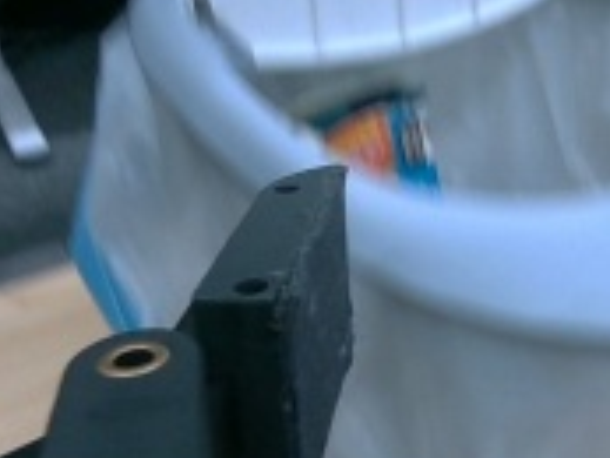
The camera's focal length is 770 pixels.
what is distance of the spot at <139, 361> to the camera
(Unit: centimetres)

7.8 centimetres

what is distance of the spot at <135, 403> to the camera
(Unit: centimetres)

7.0 centimetres

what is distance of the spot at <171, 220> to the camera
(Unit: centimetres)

20.5 centimetres

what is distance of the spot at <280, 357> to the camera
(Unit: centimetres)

7.8 centimetres

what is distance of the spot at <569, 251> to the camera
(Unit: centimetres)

13.2 centimetres

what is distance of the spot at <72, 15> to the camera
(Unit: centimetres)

227.2 centimetres

